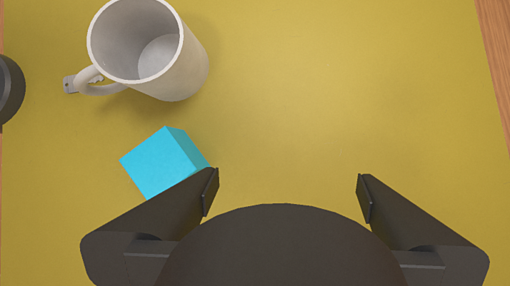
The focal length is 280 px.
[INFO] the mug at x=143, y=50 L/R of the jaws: left
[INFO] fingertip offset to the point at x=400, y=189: 4.7 in right; 4.0 in down; 5.5 in forward
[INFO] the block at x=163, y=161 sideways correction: 4.5 in left
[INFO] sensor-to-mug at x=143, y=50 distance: 12.3 in
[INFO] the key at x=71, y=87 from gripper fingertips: 11.8 in
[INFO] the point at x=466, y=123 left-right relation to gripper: right
